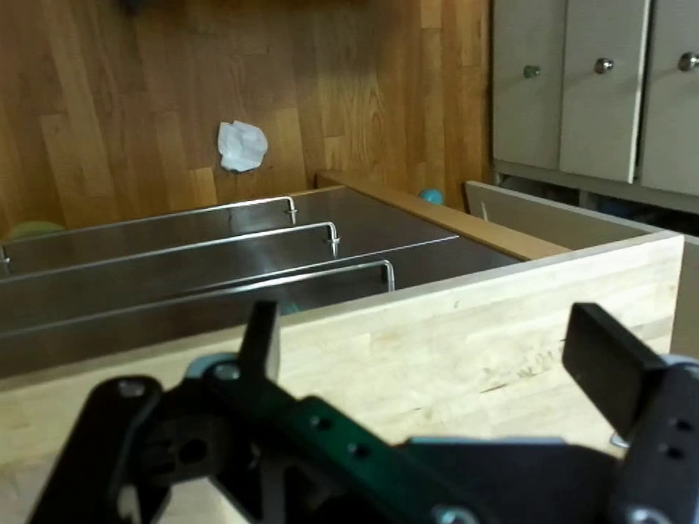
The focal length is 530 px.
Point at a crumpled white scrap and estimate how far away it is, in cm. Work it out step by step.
Position in the image: (241, 148)
Opposite edges: (217, 146), (268, 146)
Size in pixels = 268 - 217 = 51 px
True size ~ 11.7 cm
Depth = focal length * true size / size in pixels = 530 * 11.7 / 51 = 121.6 cm
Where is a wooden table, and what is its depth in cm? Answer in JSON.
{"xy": [404, 379], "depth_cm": 50.0}
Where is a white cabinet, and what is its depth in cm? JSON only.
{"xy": [599, 109], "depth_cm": 106.2}
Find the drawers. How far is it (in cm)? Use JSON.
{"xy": [163, 327], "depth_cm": 50.3}
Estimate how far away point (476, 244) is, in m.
0.688
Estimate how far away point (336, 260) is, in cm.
67.9
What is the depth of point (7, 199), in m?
1.152
